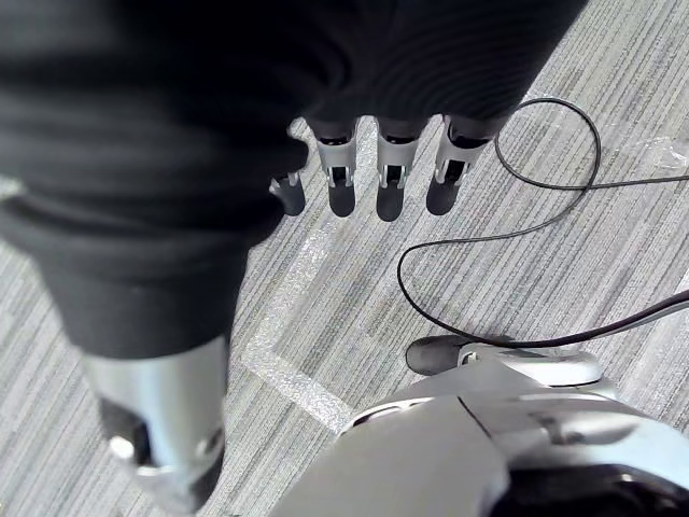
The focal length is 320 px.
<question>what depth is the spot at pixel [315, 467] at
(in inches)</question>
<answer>Approx. 5.5 inches</answer>
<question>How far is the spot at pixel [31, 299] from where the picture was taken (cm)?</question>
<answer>Approx. 77.7 centimeters</answer>
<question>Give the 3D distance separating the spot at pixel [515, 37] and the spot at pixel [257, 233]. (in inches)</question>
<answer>Approx. 2.7 inches</answer>
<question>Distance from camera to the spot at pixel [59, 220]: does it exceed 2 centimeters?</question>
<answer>Yes</answer>
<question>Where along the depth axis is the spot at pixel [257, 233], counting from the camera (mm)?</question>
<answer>Approx. 65 millimeters</answer>
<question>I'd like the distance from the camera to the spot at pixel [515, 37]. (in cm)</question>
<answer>Approx. 6.9 centimeters</answer>
